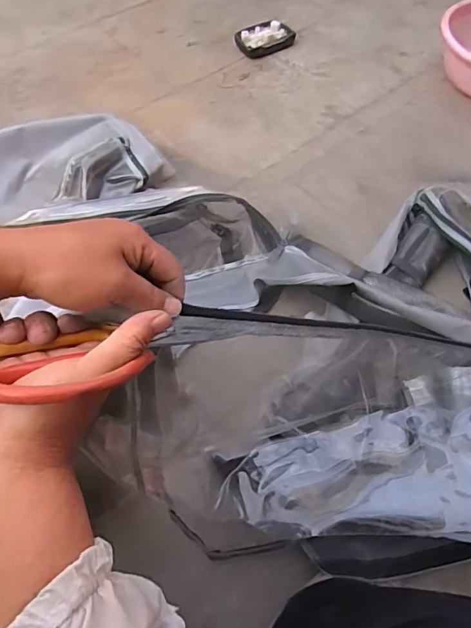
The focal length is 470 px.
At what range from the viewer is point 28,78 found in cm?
122.9

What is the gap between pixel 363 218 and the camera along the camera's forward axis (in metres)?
0.998

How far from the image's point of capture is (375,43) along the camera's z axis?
139.2 cm

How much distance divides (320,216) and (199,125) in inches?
15.25

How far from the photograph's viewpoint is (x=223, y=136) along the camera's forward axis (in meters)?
1.129

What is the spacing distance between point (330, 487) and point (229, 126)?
0.883m

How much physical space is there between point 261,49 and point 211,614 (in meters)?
1.336

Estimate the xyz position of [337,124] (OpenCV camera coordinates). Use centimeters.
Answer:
(26.0, -48.4, 118.1)

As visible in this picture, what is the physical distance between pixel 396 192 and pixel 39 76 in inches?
37.96

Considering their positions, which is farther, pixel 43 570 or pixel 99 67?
pixel 99 67

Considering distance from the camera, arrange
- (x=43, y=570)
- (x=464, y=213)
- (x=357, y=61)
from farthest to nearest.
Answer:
(x=357, y=61) > (x=464, y=213) > (x=43, y=570)

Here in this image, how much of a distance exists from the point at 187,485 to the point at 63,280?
455 mm

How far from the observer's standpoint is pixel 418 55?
4.450 ft

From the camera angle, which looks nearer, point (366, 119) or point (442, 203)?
point (442, 203)

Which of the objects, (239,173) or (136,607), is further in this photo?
(239,173)

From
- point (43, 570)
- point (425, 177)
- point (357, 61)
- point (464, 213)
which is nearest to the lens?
point (43, 570)

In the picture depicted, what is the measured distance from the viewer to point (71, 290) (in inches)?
11.99

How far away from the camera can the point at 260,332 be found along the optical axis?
41.2cm

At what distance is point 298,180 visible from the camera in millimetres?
1066

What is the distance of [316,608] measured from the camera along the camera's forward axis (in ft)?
1.644

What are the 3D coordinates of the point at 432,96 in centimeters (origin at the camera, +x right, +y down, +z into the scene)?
(53.5, -59.0, 124.4)

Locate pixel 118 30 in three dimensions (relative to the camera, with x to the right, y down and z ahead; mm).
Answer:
(-343, -833, 1380)

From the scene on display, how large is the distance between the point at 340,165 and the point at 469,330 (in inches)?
21.95
